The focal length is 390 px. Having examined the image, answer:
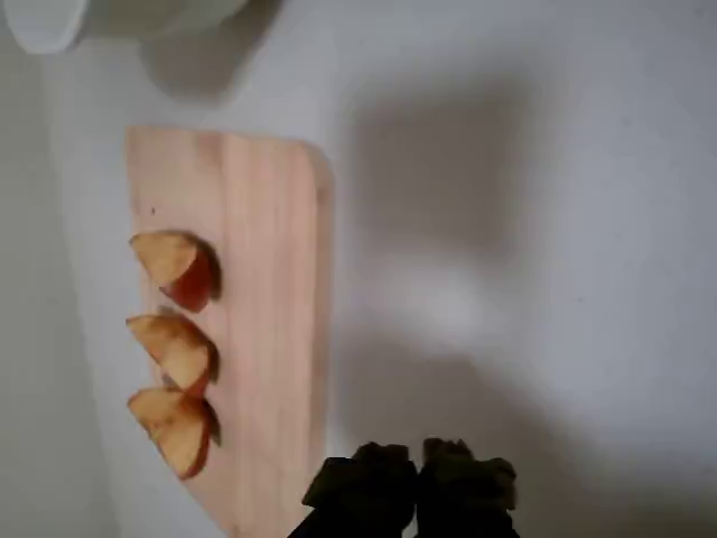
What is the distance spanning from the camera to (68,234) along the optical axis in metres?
0.259

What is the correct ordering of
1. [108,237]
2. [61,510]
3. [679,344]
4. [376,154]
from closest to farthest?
1. [679,344]
2. [376,154]
3. [108,237]
4. [61,510]

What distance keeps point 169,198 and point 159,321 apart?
49mm

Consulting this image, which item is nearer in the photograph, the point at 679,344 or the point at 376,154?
the point at 679,344

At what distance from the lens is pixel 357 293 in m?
0.106

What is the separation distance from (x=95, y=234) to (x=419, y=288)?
208 mm

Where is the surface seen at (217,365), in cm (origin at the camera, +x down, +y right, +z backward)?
(2.9, -4.4, -15.5)

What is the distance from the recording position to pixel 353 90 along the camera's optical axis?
3.54 inches

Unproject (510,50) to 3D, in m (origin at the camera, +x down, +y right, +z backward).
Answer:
(-0.042, 0.032, -0.068)

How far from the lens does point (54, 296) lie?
283mm

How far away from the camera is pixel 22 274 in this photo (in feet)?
0.881

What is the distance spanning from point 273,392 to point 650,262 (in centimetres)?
10.7

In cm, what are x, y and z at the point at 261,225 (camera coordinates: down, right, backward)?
(-2.1, -2.0, -11.6)

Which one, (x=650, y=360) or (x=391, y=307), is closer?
(x=650, y=360)

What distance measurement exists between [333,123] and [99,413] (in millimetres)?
340

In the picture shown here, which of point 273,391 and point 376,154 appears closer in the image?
point 376,154

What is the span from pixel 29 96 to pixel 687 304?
0.309m

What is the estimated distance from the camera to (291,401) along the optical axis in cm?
12.8

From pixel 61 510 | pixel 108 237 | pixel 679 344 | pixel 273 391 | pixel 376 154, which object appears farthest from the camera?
pixel 61 510

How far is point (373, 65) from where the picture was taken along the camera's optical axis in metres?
0.085

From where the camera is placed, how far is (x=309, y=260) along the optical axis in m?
0.107

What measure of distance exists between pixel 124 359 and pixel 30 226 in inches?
4.23

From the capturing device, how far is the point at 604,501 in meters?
0.078
